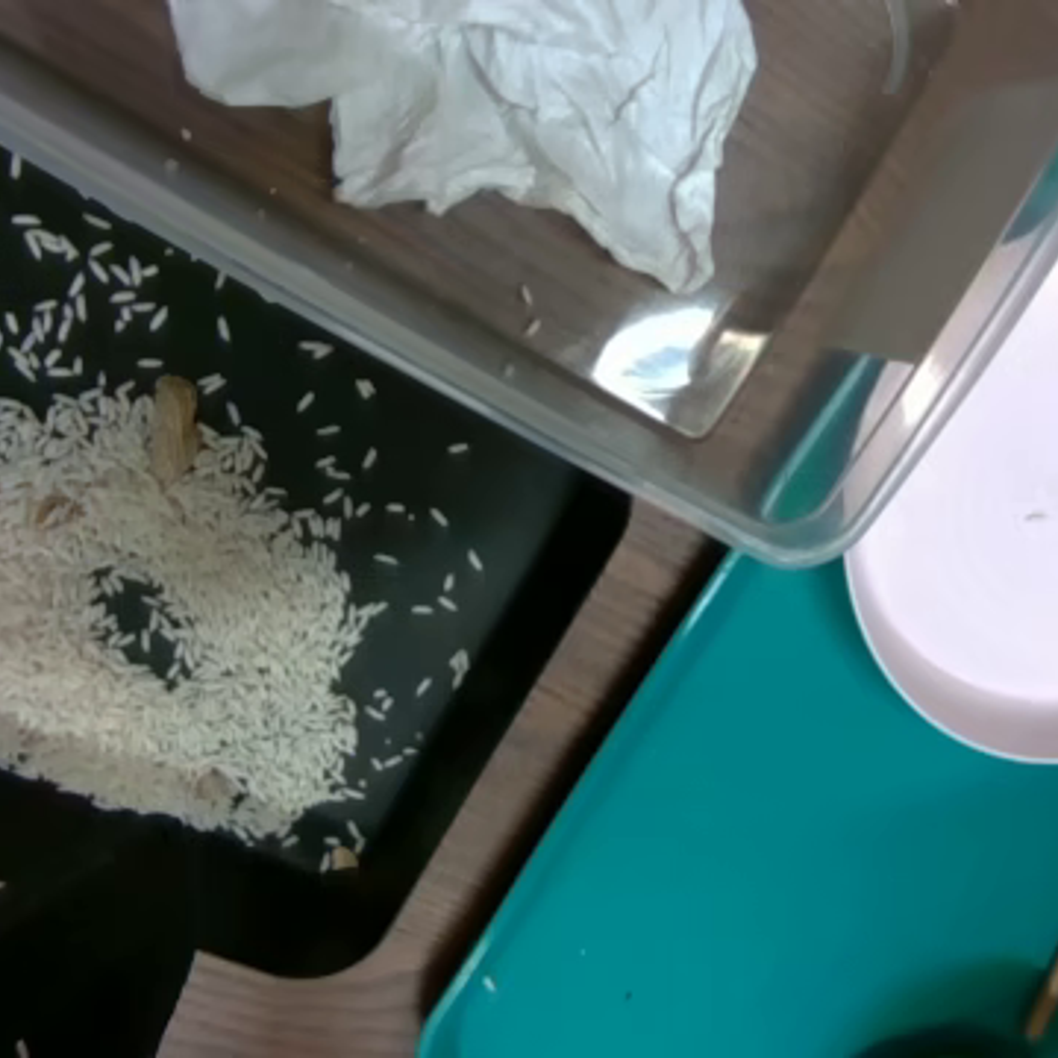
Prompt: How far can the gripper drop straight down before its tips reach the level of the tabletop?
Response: 21.2 cm

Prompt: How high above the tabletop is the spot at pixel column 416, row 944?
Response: 0.0 cm

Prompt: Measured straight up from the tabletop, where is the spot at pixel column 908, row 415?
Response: 9.4 cm

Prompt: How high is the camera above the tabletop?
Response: 29.5 cm

